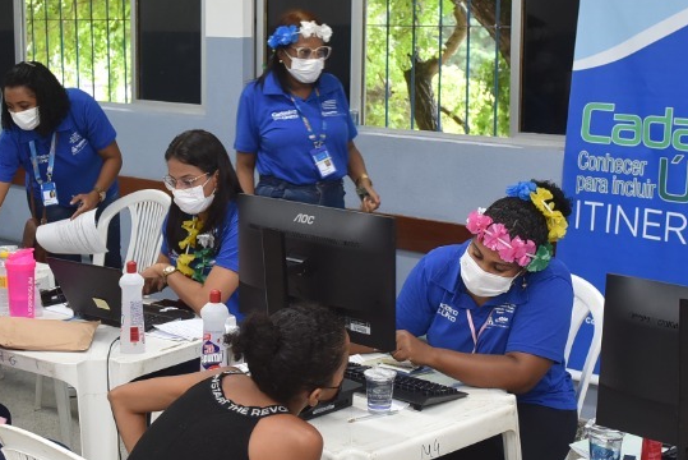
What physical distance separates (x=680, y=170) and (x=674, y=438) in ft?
7.10

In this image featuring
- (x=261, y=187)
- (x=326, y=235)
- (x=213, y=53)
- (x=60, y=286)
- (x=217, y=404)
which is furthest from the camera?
(x=213, y=53)

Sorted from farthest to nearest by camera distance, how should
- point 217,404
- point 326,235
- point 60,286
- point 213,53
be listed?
point 213,53, point 60,286, point 326,235, point 217,404

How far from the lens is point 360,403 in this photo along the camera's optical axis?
281 cm

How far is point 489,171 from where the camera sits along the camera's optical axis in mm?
5213

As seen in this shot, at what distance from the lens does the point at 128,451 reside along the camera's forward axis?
271 cm

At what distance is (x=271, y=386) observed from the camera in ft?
7.34

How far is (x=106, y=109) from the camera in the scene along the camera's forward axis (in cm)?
695

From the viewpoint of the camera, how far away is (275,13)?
6.10 metres

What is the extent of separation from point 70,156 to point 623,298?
10.0ft

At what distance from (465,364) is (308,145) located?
70.7 inches

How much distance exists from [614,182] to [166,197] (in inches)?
71.7

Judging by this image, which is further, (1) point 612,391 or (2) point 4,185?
(2) point 4,185

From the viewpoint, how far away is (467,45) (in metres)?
5.39

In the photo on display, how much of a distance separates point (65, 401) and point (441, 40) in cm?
252

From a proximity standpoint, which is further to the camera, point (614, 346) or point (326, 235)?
point (326, 235)

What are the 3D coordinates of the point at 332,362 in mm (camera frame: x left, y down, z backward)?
(24, 255, -2252)

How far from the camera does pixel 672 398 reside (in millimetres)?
2303

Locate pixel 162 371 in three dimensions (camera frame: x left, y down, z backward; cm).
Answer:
(56, 43, -354)

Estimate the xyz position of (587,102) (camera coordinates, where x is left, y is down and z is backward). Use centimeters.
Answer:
(-94, -49, -454)

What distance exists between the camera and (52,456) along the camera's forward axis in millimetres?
2147

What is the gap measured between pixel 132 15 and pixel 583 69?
10.8 feet

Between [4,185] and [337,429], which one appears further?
[4,185]
